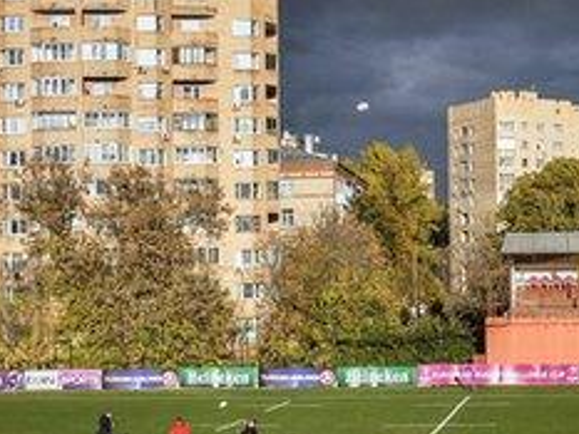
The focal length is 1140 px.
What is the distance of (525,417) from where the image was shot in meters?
50.4

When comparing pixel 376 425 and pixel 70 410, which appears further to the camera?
pixel 70 410

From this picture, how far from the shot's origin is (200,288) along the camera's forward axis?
81.3 meters

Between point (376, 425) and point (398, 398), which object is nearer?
point (376, 425)

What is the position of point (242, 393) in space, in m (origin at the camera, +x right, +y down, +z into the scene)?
(-2.68, 10.19, 66.41)

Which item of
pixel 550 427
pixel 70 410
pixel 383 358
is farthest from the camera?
pixel 383 358

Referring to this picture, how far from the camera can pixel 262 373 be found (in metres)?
69.5

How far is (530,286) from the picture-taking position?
74307 millimetres

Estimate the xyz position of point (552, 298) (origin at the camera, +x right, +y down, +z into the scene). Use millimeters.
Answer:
(17064, 5308, 72656)

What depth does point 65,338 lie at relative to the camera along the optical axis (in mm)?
80905

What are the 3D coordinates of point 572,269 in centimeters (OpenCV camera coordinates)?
(1883, 345, 7446)

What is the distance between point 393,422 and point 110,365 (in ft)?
104

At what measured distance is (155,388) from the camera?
7063 cm

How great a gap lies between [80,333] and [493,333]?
28276mm

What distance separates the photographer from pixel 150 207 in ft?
267

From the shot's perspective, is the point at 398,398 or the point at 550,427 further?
the point at 398,398

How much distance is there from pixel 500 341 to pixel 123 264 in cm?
2716

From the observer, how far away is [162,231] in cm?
8085

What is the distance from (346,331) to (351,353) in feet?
5.47

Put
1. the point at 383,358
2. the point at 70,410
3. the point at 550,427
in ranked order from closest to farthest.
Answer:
the point at 550,427 → the point at 70,410 → the point at 383,358

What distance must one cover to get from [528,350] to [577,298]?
219 inches

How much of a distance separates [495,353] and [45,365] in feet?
102

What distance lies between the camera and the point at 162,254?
3165 inches
